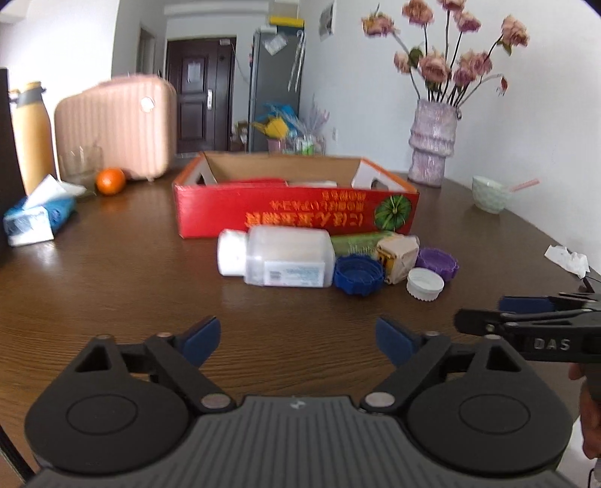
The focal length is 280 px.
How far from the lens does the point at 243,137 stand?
3.76 meters

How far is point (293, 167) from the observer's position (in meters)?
0.55

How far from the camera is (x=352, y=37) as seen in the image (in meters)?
1.50

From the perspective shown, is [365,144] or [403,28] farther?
[365,144]

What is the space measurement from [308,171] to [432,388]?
1.761 feet

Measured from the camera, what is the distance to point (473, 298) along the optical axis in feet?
0.90

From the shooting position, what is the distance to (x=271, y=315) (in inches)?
9.38

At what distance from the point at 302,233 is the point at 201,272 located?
0.11 m

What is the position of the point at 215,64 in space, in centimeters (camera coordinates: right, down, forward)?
(-139.8, -313.3, 383.2)

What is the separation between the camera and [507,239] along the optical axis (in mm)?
447

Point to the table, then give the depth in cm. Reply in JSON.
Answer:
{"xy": [112, 262], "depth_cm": 28.3}

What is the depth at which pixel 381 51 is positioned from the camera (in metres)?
1.22

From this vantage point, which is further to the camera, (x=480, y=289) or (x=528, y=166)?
(x=528, y=166)

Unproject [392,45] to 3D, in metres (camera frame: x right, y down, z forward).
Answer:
(0.483, -1.054, 1.100)

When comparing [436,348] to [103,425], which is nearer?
[103,425]

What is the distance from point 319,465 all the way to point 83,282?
0.32 m

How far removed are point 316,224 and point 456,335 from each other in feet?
0.73

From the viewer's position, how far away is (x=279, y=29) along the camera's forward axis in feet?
8.03
